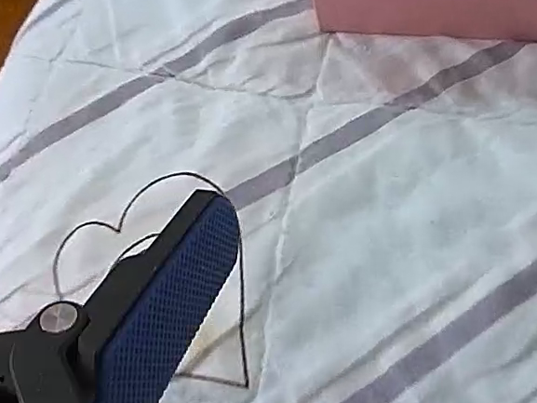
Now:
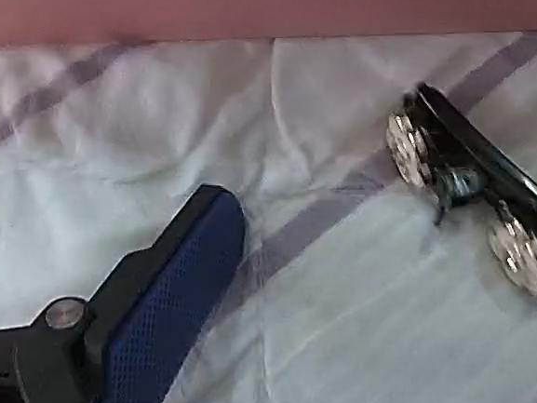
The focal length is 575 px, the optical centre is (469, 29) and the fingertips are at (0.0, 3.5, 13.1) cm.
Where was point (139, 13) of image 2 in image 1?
[535, 18]
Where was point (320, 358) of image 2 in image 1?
out of view
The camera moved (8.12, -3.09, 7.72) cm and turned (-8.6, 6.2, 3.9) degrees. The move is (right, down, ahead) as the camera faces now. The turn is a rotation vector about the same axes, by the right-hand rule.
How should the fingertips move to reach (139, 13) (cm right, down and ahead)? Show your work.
Match in image 1: (535, 18)
Lens distortion: too large to triangulate
Estimated depth ≈ 11.5 cm
Right of the camera ≈ -7.5 cm
Down from the camera ≈ -0.4 cm
From the fingertips = (right, down, depth) - fingertips = (-7.5, -0.4, 11.5) - (0.0, 3.5, 13.1) = (-7.5, -3.9, -1.6) cm
Would the fingertips close on that exact spot? no
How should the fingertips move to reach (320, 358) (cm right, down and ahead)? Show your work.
Match in image 1: out of view, so can't triangulate
Estimated depth ≈ 9.1 cm
Right of the camera ≈ -2.8 cm
Down from the camera ≈ 6.1 cm
From the fingertips = (right, down, depth) - fingertips = (-2.8, 6.1, 9.1) - (0.0, 3.5, 13.1) = (-2.8, 2.6, -4.0) cm
Would the fingertips close on that exact spot? maybe
